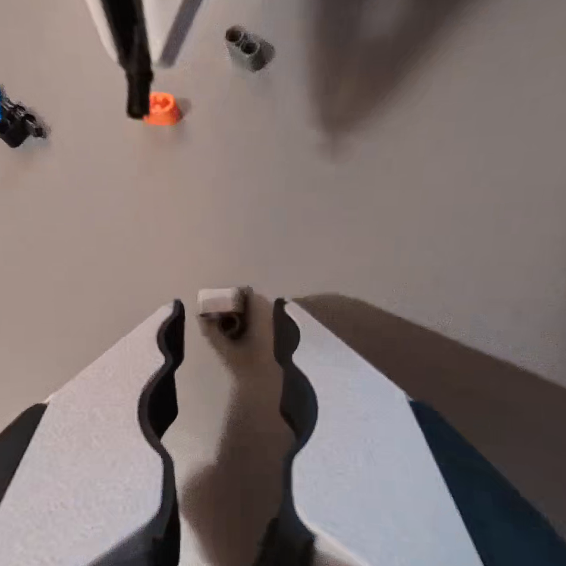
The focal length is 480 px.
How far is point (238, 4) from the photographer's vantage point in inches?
7.63

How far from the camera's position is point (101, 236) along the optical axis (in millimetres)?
176

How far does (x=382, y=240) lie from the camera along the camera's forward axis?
158mm

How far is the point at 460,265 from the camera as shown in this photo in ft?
0.50

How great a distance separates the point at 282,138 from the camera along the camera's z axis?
17.4 cm

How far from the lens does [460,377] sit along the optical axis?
0.14m

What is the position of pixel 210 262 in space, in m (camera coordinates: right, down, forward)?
(-0.026, -0.005, 0.165)

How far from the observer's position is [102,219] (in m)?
0.18

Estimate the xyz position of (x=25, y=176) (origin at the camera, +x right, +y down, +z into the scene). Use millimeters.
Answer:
(-104, -40, 189)

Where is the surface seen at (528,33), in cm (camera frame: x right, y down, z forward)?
(7.3, -7.3, 17.0)

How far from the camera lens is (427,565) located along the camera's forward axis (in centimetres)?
6.2

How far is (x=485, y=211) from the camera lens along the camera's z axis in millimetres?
156
